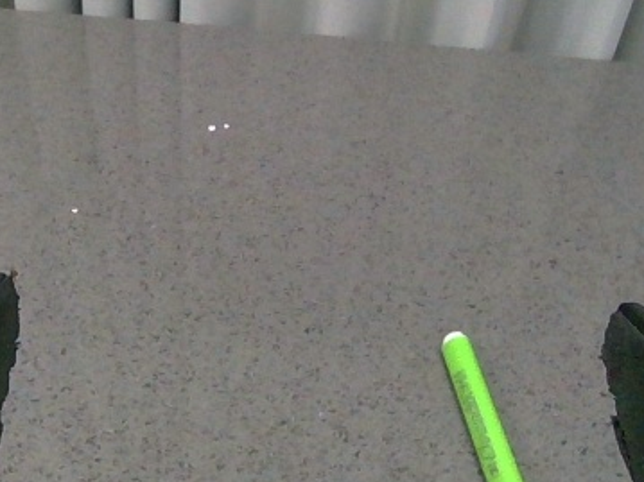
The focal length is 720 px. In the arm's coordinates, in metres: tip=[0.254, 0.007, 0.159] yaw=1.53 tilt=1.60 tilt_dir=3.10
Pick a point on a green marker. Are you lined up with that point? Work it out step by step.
Green marker: pixel (494, 447)
Where the gripper would land if lowered vertically: below the image
Error right in the image ≈ 0.109 m
Error up in the image ≈ 0.139 m
Image right, in the arm's axes = (cos(yaw), sin(yaw)) = (cos(1.53), sin(1.53)) = (0.041, 0.999)
Image up, in the arm's axes = (-sin(yaw), cos(yaw)) = (-0.999, 0.041)
Move = error right × image right + error up × image up = 0.109 × (0.041, 0.999) + 0.139 × (-0.999, 0.041) = (-0.134, 0.115) m
Goal = tip + move = (0.254, 0.007) + (-0.134, 0.115) = (0.120, 0.122) m
Length of the move = √((-0.134)² + 0.115²) = 0.177 m
Lined up (within 0.02 m)? 0.177 ≥ 0.02, so no
